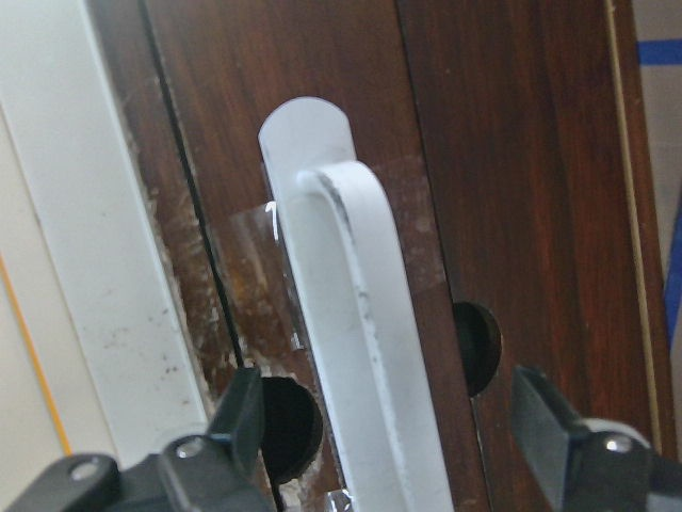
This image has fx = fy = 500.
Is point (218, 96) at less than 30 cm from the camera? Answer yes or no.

yes

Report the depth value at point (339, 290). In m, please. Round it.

about 0.16 m

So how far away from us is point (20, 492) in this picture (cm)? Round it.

about 14 cm

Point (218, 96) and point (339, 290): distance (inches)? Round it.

about 3 in

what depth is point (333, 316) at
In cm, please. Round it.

about 16 cm

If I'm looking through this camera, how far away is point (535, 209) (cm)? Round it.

about 20 cm

